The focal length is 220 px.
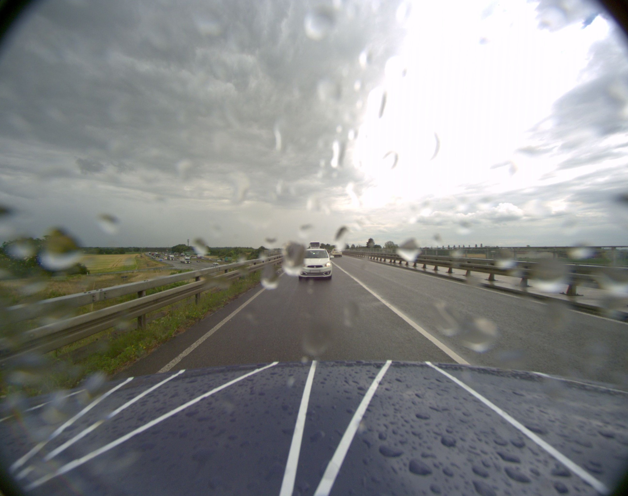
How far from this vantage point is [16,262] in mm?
64654

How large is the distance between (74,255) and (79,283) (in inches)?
1267

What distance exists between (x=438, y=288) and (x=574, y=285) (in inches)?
138

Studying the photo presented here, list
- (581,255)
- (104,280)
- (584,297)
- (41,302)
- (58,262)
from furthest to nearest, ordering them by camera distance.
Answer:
(58,262) → (104,280) → (41,302) → (581,255) → (584,297)

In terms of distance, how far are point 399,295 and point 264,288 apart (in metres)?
5.22

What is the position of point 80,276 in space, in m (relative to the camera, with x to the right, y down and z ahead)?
(-70.00, 7.84, 65.61)

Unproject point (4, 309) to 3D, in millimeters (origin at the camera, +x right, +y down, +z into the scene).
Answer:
(-60766, 11547, 43083)

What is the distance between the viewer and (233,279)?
26.6ft

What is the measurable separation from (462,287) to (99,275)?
100146 mm

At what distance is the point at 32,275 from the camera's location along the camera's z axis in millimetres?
67446

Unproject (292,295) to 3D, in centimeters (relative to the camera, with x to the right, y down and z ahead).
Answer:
(-78, 155, 765)

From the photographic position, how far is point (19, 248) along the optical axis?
6721cm

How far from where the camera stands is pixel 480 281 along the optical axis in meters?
9.37

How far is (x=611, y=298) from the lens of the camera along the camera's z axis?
16.1 feet

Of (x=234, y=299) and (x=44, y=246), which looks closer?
(x=234, y=299)

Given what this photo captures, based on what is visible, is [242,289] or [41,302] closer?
[242,289]

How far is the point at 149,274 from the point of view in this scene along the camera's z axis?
262ft

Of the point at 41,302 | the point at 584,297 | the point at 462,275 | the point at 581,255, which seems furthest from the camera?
the point at 41,302

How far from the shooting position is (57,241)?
72.7 metres

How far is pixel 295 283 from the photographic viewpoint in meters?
10.3

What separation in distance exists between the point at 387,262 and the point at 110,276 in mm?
89836

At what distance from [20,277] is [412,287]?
105 meters

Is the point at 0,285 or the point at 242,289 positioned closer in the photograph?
the point at 242,289
